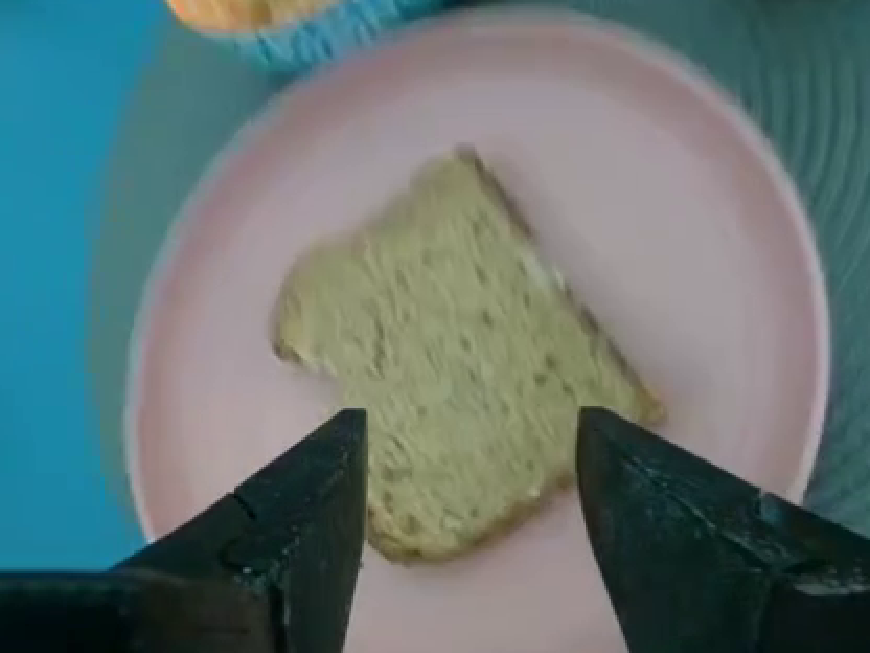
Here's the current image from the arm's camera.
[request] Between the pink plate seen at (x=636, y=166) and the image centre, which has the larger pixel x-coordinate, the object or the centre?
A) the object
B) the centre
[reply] A
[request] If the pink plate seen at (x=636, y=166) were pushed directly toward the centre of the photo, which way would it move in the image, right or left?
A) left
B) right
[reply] A
